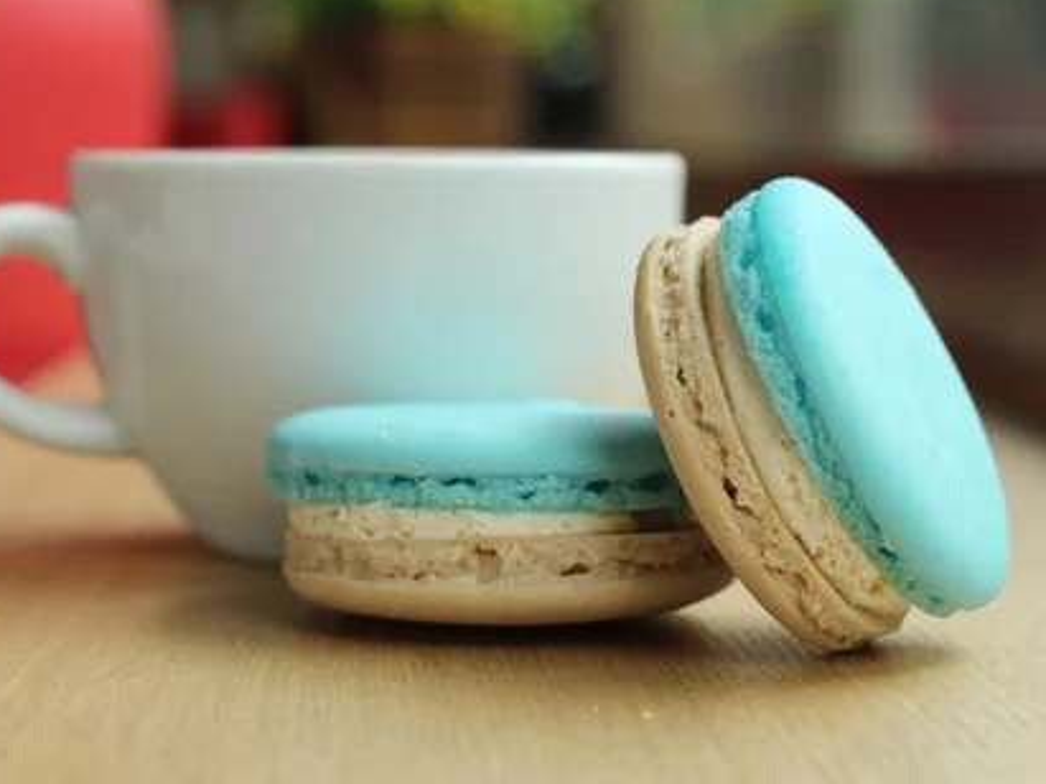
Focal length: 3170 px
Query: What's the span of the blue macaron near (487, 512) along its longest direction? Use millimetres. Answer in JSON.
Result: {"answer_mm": 48}
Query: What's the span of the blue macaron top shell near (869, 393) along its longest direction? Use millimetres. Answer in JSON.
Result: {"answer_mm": 48}
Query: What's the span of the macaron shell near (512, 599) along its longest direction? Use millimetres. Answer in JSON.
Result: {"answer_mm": 46}
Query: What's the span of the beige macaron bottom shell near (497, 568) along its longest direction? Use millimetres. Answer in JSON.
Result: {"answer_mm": 48}
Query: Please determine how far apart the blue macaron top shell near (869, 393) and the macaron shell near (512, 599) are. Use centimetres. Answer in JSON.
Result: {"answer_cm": 4.5}
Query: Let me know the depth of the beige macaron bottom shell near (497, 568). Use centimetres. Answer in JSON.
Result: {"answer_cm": 34.1}
